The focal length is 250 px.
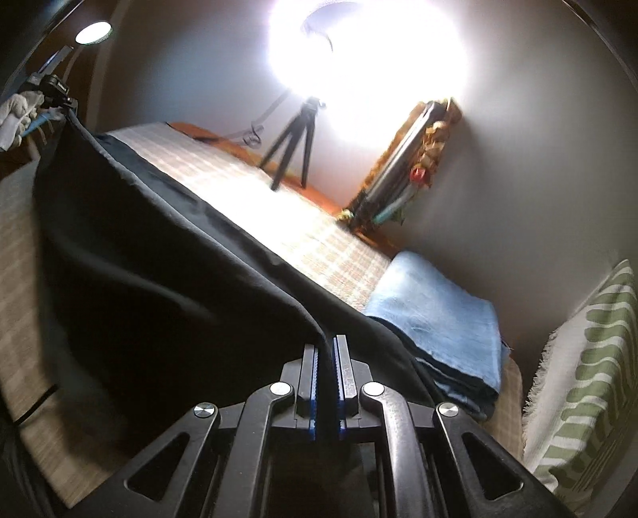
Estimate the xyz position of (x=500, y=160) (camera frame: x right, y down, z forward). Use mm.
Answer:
(353, -222, 343)

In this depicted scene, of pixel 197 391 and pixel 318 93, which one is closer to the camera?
pixel 197 391

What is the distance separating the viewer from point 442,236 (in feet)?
1.525

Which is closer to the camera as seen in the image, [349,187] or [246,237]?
[246,237]

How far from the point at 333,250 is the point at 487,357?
0.968ft

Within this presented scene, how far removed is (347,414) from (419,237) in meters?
0.480

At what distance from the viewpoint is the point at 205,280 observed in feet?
0.421

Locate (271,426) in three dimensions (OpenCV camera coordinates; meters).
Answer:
(-0.014, 0.045, 0.061)

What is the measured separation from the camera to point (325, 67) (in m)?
0.361

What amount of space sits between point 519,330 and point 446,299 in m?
0.320

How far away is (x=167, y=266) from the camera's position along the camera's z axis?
0.125m

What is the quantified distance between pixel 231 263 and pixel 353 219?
1.142 ft

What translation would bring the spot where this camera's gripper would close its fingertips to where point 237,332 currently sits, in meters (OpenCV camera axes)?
(-0.049, -0.003, 0.004)

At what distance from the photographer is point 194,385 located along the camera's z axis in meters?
0.132

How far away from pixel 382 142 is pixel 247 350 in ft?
1.504

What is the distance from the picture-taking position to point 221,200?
1.158 ft

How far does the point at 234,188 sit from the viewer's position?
1.283ft

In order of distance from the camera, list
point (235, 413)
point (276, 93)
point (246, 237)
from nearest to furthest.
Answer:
point (235, 413) → point (246, 237) → point (276, 93)

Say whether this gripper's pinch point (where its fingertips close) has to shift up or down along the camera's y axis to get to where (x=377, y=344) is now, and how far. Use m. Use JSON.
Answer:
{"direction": "down", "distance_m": 0.038}

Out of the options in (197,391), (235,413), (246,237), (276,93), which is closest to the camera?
(235,413)

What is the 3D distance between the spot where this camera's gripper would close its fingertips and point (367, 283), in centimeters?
25.7

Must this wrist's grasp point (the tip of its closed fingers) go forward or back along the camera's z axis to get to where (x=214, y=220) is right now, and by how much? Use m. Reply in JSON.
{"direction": "forward", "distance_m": 0.177}

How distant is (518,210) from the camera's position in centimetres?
36.7

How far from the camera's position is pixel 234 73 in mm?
418

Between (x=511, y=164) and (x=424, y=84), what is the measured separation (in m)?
0.227

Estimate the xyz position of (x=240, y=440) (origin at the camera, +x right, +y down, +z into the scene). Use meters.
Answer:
(-0.021, 0.044, 0.051)
